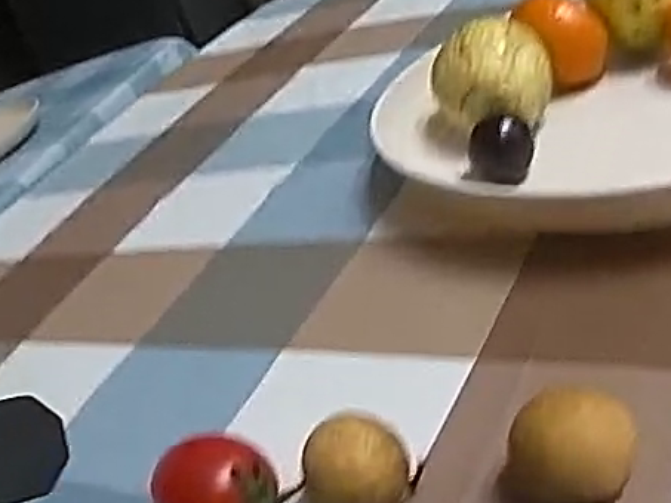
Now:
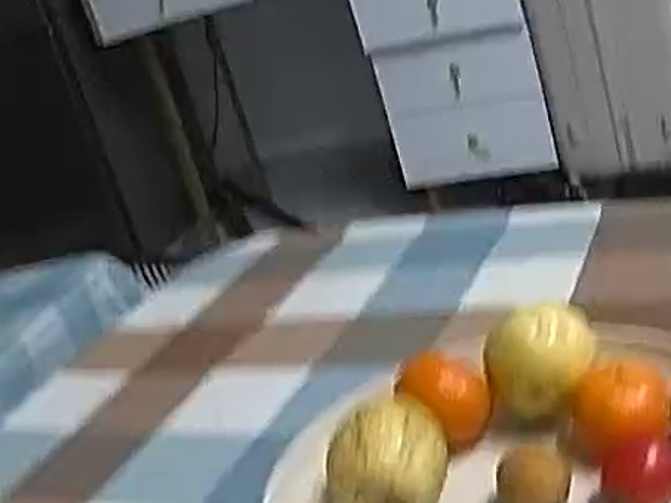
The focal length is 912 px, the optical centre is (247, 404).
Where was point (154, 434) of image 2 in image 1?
[248, 118]
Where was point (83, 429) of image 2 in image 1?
[174, 127]
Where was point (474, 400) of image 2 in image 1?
[570, 29]
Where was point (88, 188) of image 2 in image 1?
[145, 1]
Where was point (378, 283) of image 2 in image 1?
out of view
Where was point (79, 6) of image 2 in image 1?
out of view
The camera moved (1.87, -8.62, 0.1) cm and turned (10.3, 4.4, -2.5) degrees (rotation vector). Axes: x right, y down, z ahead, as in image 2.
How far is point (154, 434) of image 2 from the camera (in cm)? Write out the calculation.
Same point in image 1: (248, 118)
Lens distortion: too large to triangulate
Depth by eye: about 51.0 cm
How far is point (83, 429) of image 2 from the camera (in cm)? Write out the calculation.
Same point in image 1: (174, 127)
Lens distortion: too large to triangulate
Depth by eye: about 54.2 cm
